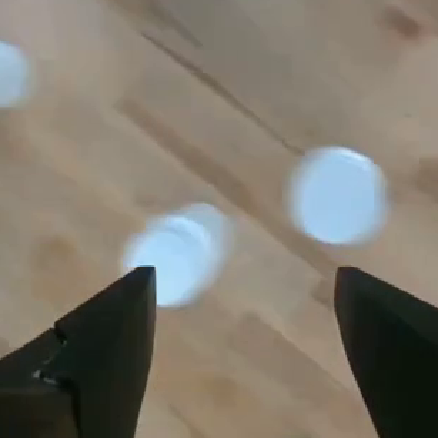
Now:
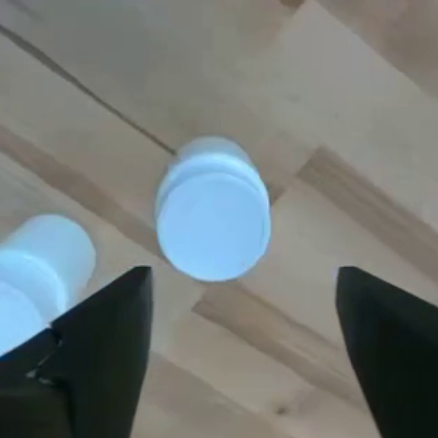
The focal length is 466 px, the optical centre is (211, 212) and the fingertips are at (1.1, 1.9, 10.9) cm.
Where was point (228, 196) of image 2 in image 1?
[350, 179]
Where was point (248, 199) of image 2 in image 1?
[367, 180]
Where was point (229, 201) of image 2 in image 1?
[351, 181]
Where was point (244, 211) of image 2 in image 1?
[361, 195]
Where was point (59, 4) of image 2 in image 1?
[223, 39]
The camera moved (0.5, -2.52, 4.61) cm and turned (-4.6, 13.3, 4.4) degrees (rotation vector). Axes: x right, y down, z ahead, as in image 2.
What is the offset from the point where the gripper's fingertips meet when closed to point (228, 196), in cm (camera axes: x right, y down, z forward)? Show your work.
Same point in image 1: (350, 179)
Lens distortion: small
Corrected for the turn = (350, 179) rotated by (4.6, -13.3, -4.4) degrees = (235, 137)
Shift in y = 137 − 196 = -59 px
Pixels from centre = 137 − 212 = -75 px
Depth = (focal length × move down − pixels from centre × move ahead) ÷ shift = (466 × (-2.52) − (-75) × 4.61) ÷ (-59) = (-1174.32 − (-345.75)) ÷ (-59) = -828.57 ÷ (-59) = 14.0 cm
Right of the camera = (x − centre x) × depth ÷ focal length = (228 − 211) × 14.0 ÷ 466 = 0.5 cm
Down from the camera = (y − centre y) × depth ÷ focal length = (196 − 212) × 14.0 ÷ 466 = -0.5 cm
Offset = (right, down, depth) − fingertips = (0.5, -0.5, 14.0) − (1.1, 1.9, 10.9) = (-0.6, -2.4, 3.1) cm
Is that point where the fingertips would close? no
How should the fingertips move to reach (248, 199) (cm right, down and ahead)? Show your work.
Same point in image 1: (367, 180)
Lens distortion: small
Corrected for the turn = (367, 180) rotated by (4.6, -13.3, -4.4) degrees = (250, 137)
Shift in y = 137 − 199 = -62 px
Pixels from centre = 137 − 212 = -75 px
Depth = (focal length × move down − pixels from centre × move ahead) ÷ shift = (466 × (-2.52) − (-75) × 4.61) ÷ (-62) = (-1174.32 − (-345.75)) ÷ (-62) = -828.57 ÷ (-62) = 13.4 cm
Right of the camera = (x − centre x) × depth ÷ focal length = (248 − 211) × 13.4 ÷ 466 = 1.1 cm
Down from the camera = (y − centre y) × depth ÷ focal length = (199 − 212) × 13.4 ÷ 466 = -0.4 cm
Offset = (right, down, depth) − fingertips = (1.1, -0.4, 13.4) − (1.1, 1.9, 10.9) = (0.0, -2.3, 2.5) cm
Is that point where the fingertips would close? no
